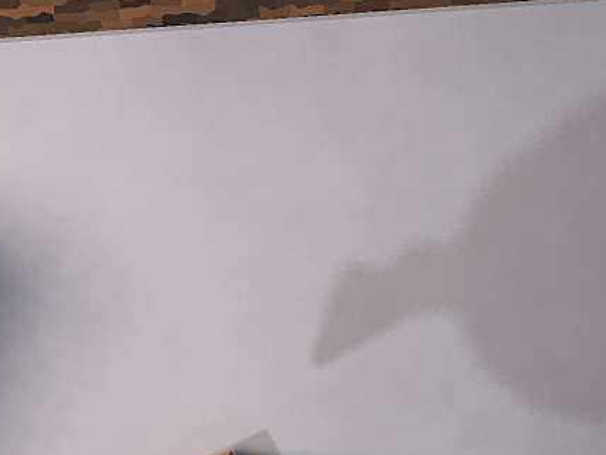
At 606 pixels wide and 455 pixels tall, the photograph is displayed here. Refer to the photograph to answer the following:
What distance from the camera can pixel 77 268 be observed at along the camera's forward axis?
21.2cm

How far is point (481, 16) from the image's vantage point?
0.191m

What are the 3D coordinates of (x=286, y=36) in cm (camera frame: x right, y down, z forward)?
(-0.5, -6.2, 19.8)

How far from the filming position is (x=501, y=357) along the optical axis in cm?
19.8

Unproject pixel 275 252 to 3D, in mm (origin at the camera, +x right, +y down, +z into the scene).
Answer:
(-9, 9, 204)

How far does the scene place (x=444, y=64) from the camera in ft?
0.634

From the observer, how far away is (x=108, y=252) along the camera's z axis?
0.210m

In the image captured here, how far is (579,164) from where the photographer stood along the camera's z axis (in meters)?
0.191

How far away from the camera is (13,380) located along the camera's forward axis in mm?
217

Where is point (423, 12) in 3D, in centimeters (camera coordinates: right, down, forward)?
(3.9, -6.9, 19.3)

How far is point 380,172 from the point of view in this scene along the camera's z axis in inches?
7.80

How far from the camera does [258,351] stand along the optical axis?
20.7 centimetres
